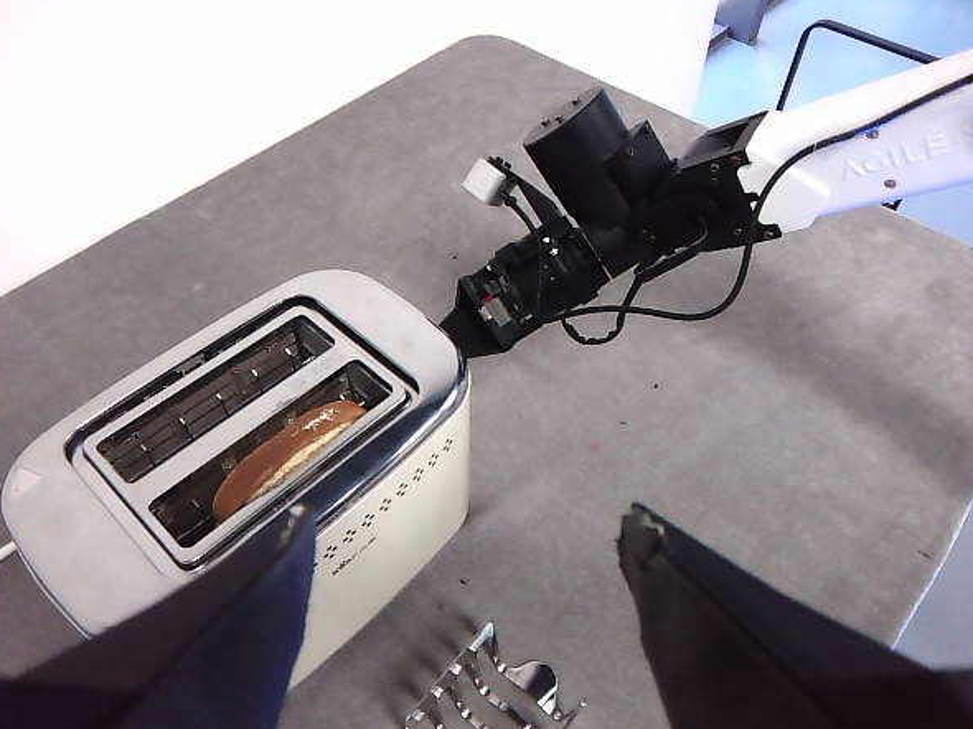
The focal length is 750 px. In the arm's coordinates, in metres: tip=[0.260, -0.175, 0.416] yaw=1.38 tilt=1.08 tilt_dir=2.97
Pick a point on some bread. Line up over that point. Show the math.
Bread: at (281, 454)
Where the gripper would land: below the image
Gap right in the image ≈ -0.110 m
Gap up in the image ≈ 0.172 m
Image right, in the arm's axes = (cos(yaw), sin(yaw)) = (cos(1.38), sin(1.38)) = (0.190, 0.982)
Image up, in the arm's axes = (-sin(yaw), cos(yaw)) = (-0.982, 0.190)
Move = gap right × image right + gap up × image up = -0.110 × (0.190, 0.982) + 0.172 × (-0.982, 0.190) = (-0.190, -0.075) m
Target = tip + move = (0.260, -0.175) + (-0.190, -0.075) = (0.070, -0.250) m
Length of the move = √((-0.190)² + (-0.075)²) = 0.204 m
Lined up to begin with (within 0.02 m)? 0.204 ≥ 0.02, so no
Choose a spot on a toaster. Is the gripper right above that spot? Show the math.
Toaster: at (108, 495)
Where the gripper would land: below the image
Gap right in the image ≈ -0.195 m
Gap up in the image ≈ 0.147 m
Image right, in the arm's axes = (cos(yaw), sin(yaw)) = (cos(1.38), sin(1.38)) = (0.190, 0.982)
Image up, in the arm's axes = (-sin(yaw), cos(yaw)) = (-0.982, 0.190)
Move = gap right × image right + gap up × image up = -0.195 × (0.190, 0.982) + 0.147 × (-0.982, 0.190) = (-0.181, -0.164) m
Target = tip + move = (0.260, -0.175) + (-0.181, -0.164) = (0.079, -0.339) m
Length of the move = √((-0.181)² + (-0.164)²) = 0.244 m
Lined up (within 0.02 m)? 0.244 ≥ 0.02, so no
